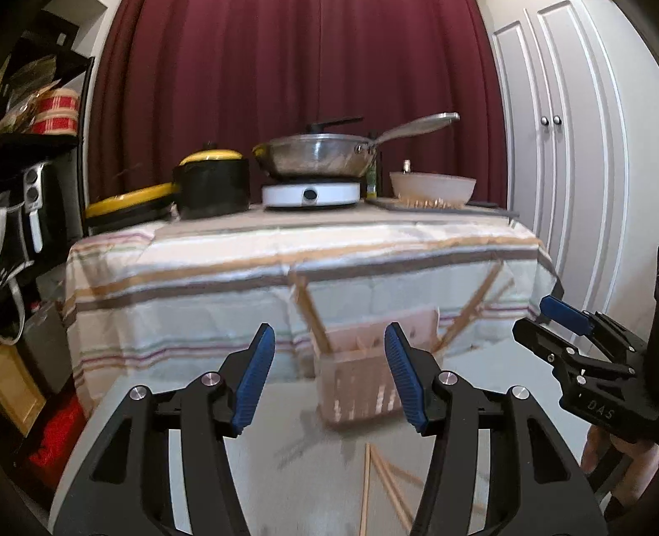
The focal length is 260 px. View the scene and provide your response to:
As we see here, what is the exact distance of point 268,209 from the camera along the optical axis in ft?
2.165

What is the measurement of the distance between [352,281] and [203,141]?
0.812 m

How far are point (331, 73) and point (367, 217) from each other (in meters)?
0.677

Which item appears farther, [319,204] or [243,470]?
[319,204]

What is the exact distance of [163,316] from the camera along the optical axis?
0.450 m

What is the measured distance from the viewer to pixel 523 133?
2.490ft

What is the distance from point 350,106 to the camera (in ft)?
2.795

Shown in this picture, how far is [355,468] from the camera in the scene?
252 millimetres

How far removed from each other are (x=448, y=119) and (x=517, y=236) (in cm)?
33.9

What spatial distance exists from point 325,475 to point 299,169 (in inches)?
21.92

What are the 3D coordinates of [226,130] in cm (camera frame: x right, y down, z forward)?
(-39.8, -52.9, 83.1)

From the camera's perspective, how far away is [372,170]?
82.9 centimetres

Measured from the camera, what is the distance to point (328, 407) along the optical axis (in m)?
0.300

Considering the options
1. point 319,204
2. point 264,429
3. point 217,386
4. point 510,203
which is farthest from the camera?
point 510,203

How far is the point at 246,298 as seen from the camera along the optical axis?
45.9 centimetres

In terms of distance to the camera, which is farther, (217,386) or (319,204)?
(319,204)

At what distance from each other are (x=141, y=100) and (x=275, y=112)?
0.588m

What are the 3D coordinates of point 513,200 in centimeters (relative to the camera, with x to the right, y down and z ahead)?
(84.1, -30.5, 92.5)

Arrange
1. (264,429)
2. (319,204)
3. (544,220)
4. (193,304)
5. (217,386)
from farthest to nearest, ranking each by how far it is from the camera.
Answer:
(544,220) > (319,204) > (193,304) > (264,429) > (217,386)

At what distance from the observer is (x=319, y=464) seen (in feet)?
0.848

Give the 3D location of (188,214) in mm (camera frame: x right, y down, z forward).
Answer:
(-354, -135, 568)

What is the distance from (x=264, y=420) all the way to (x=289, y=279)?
247 millimetres

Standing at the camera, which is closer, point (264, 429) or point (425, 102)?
point (264, 429)
